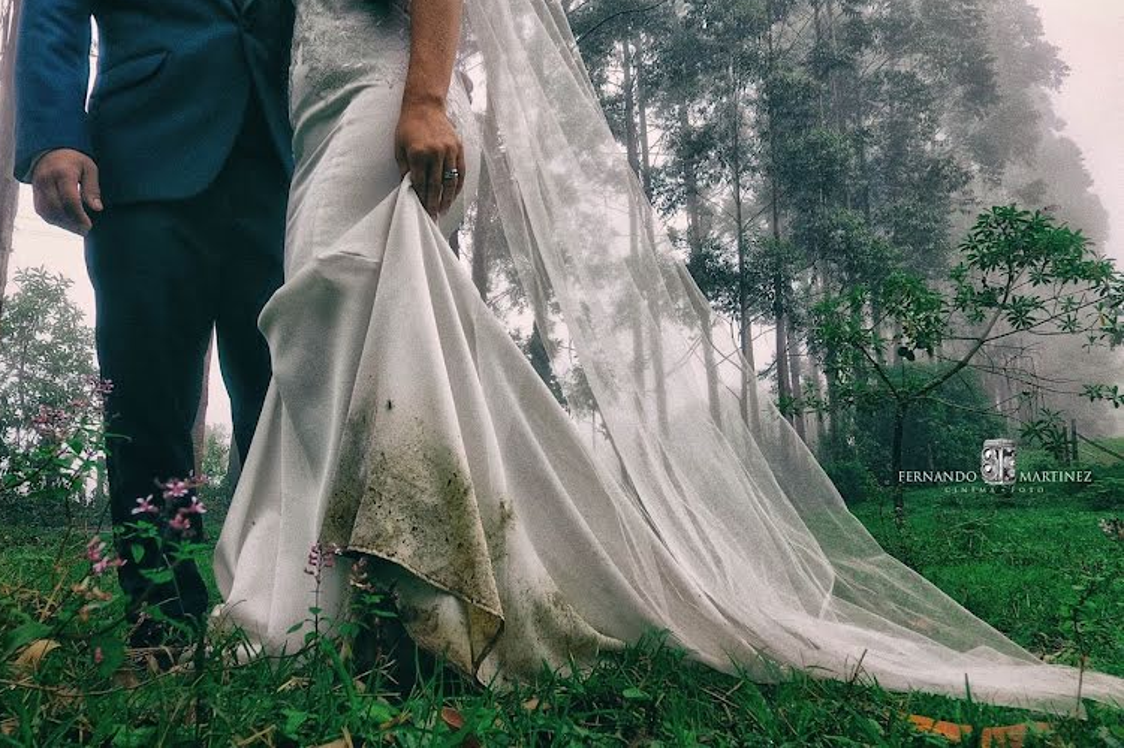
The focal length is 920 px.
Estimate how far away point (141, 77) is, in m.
1.538
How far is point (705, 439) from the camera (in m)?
1.515
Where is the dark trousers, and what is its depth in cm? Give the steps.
Position in the image: (171, 340)
Endpoints: (130, 614), (252, 97)
Span in the image = sqrt((252 - 130)^2 + (614 - 97)^2) = 531 px
True span: about 88.0 cm
Depth = focal length * true span / span in the image = 920 * 88.0 / 531 = 152.5 cm
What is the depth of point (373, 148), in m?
1.458
